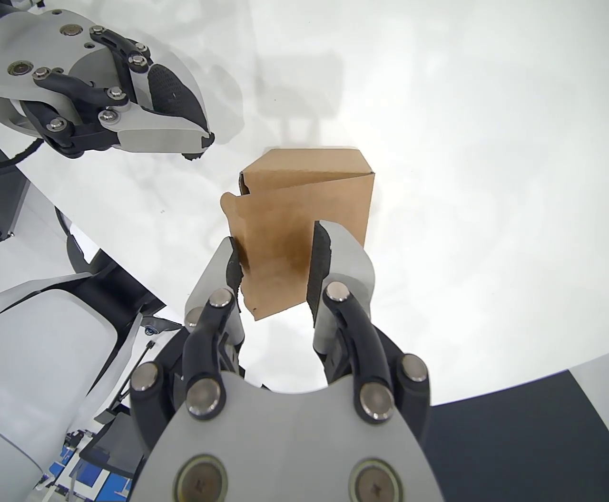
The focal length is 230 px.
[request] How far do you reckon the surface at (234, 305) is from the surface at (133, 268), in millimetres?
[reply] Roughly 312mm in a straight line.
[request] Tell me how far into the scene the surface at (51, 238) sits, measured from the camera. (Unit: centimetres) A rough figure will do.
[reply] It's about 128cm away.
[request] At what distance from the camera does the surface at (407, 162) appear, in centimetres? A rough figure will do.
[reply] It's about 20cm away.
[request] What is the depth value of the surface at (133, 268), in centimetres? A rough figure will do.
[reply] About 32cm.
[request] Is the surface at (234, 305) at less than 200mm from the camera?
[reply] yes
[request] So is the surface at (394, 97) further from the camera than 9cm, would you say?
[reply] yes
